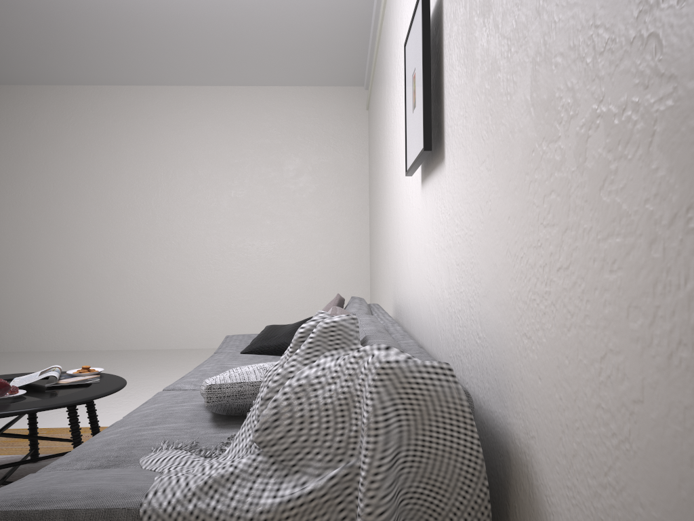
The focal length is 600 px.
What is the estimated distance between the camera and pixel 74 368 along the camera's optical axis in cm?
592

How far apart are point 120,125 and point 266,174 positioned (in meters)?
1.86

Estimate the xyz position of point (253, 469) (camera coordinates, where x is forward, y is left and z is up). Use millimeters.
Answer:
(1243, 242, -432)

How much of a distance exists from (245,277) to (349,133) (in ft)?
7.17

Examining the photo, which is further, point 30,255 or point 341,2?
point 30,255

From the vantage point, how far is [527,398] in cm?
114

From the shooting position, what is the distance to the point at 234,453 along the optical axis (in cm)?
155

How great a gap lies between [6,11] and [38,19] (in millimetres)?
252

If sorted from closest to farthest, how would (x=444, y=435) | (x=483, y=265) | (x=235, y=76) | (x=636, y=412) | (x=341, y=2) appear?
(x=636, y=412), (x=444, y=435), (x=483, y=265), (x=341, y=2), (x=235, y=76)

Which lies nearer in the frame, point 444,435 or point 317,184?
point 444,435

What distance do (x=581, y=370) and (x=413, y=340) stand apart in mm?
1149

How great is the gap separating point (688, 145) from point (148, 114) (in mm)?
7562

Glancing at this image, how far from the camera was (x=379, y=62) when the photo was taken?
5308mm

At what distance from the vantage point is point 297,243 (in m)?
7.40

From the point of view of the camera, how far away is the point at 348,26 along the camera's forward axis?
5612mm

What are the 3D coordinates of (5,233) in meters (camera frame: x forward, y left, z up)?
(7.23, 4.41, 0.34)

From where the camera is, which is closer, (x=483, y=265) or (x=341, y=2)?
(x=483, y=265)

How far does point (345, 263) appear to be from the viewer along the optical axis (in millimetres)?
7427

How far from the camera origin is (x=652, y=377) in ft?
2.23

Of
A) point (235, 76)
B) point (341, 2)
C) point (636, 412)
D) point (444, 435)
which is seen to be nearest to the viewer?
point (636, 412)

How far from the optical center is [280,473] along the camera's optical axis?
4.08 ft

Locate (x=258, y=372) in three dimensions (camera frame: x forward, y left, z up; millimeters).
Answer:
(1977, 370, -367)

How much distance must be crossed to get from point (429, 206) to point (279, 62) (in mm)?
4779
